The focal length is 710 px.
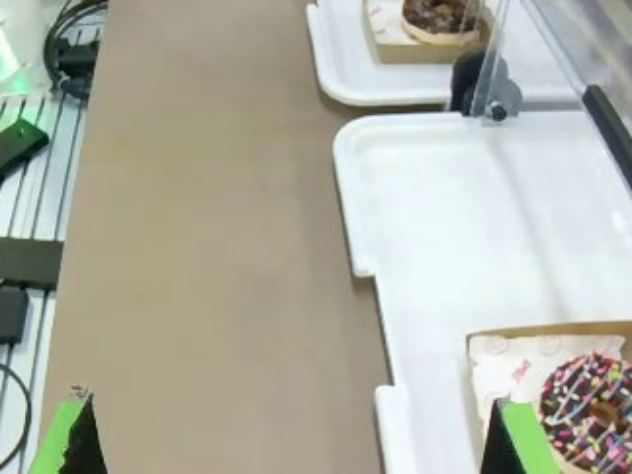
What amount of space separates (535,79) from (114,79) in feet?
1.459

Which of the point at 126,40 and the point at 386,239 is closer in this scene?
the point at 386,239

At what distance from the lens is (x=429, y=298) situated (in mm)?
546

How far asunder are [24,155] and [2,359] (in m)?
0.304

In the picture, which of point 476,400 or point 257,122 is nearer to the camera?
point 476,400

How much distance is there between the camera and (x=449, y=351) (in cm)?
51.6

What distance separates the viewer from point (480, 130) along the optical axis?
0.659 metres

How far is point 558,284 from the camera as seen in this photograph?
555 mm

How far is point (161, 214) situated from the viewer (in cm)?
61.0

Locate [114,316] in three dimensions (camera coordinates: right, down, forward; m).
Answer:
(-0.157, 0.063, 0.538)

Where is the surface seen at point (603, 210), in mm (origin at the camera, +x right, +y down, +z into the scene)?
(261, -23, 609)

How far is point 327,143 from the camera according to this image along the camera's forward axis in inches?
26.35

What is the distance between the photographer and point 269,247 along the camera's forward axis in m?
0.587

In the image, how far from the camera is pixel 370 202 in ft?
1.974

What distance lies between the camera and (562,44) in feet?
1.528

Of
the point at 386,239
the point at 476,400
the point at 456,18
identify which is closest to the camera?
the point at 476,400

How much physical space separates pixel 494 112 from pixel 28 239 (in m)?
0.516

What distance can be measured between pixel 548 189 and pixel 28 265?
541mm

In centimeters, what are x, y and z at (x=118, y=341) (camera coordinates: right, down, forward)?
(-15.0, 8.1, 52.4)

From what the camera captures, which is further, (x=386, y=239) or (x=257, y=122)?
(x=257, y=122)

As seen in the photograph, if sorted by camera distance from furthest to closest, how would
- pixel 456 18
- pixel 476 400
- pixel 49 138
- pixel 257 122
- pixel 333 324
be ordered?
pixel 49 138 > pixel 456 18 > pixel 257 122 > pixel 333 324 > pixel 476 400

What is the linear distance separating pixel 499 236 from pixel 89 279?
0.344 m

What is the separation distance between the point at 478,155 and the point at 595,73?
0.716 ft
